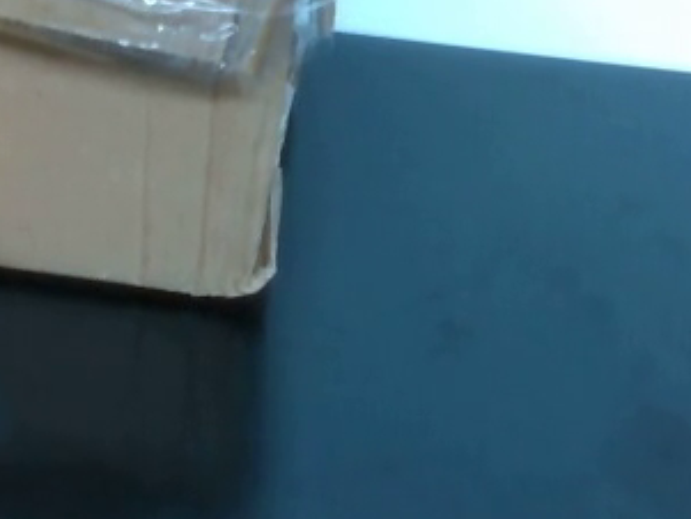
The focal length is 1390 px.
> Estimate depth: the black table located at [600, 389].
0.385 m
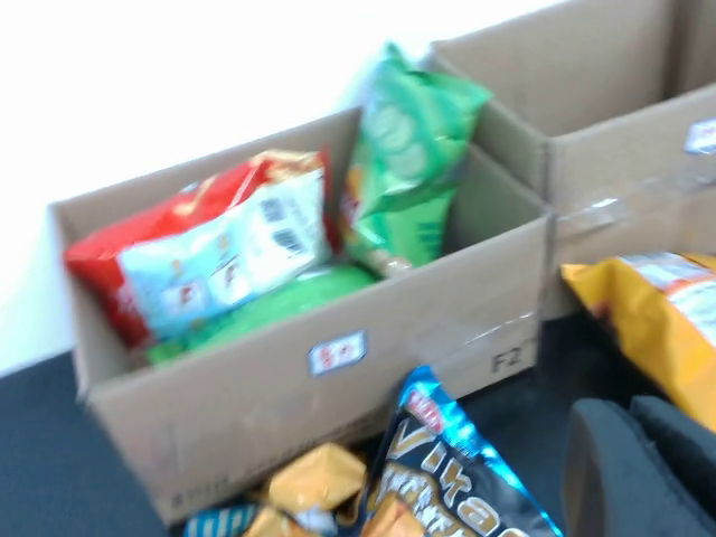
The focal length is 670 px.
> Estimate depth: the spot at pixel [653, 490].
0.081 m
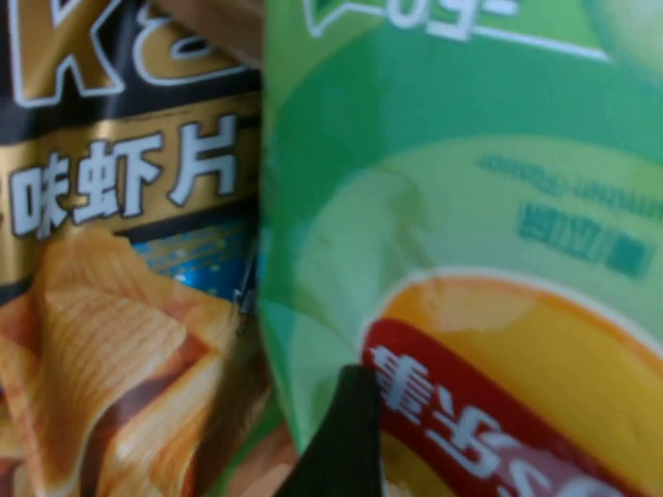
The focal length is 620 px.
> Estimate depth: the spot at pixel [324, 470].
0.080 m
